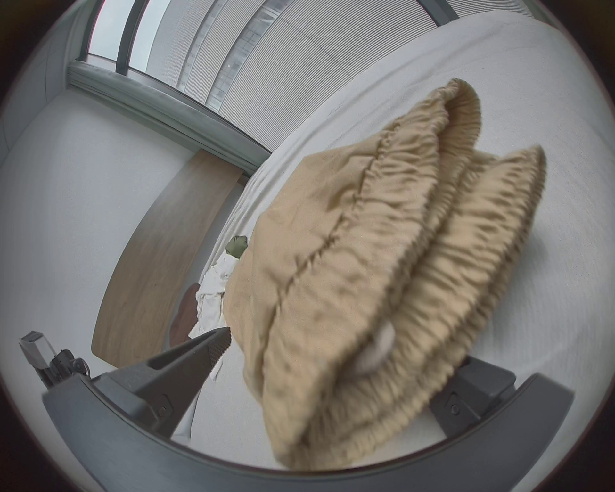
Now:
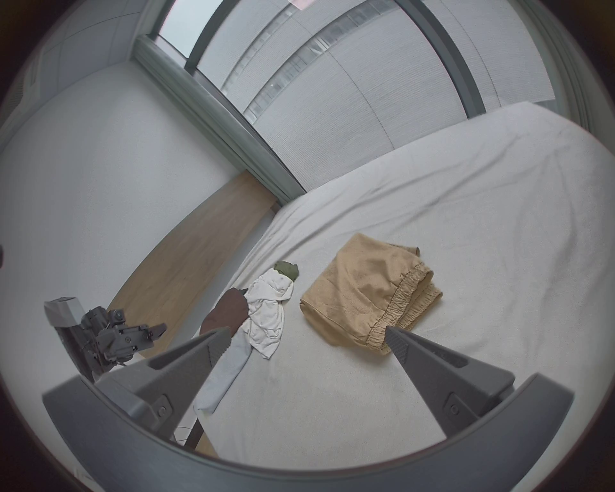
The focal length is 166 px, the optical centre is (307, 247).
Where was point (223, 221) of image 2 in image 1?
[184, 210]
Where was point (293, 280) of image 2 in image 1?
[238, 257]
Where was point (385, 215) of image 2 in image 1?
[350, 123]
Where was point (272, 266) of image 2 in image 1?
[226, 247]
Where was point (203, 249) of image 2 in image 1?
[168, 247]
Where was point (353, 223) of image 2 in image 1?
[309, 153]
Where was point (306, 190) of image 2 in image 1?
[271, 152]
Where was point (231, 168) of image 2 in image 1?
[185, 152]
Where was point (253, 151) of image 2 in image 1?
[200, 124]
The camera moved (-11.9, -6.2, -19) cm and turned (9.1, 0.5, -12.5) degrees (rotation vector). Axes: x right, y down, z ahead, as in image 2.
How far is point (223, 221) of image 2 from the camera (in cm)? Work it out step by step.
Match in image 1: (184, 210)
Lens distortion: too large to triangulate
Estimated depth ~ 108.4 cm
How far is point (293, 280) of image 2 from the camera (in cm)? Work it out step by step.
Match in image 1: (238, 257)
Lens distortion: small
Without the rotation = (238, 257) rotated by (-9.1, -0.5, 12.5) degrees = (232, 268)
Parallax in x = 232 - 293 = -61 px
Pixels from centre = 232 - 307 = -75 px
Depth = (focal length * move right - pixels from centre * move ahead) / parallax = (166 * (-11.9) - (-75) * (-19)) / (-61) = (-1975.4 - 1425) / (-61) = -3400.4 / (-61) = 55.7 cm
